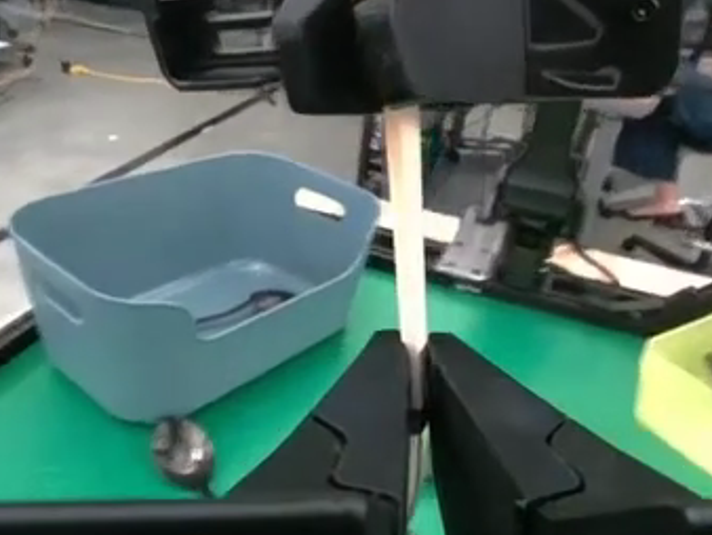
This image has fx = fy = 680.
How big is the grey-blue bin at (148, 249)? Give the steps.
Real span ≈ 27.4 cm
Edges: (37, 326), (370, 239)
Span in the image = sqrt((370 - 37)^2 + (326 - 239)^2) = 344 px
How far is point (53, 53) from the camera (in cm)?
435.3
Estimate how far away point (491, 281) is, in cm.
70.5
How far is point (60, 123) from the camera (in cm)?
331.2
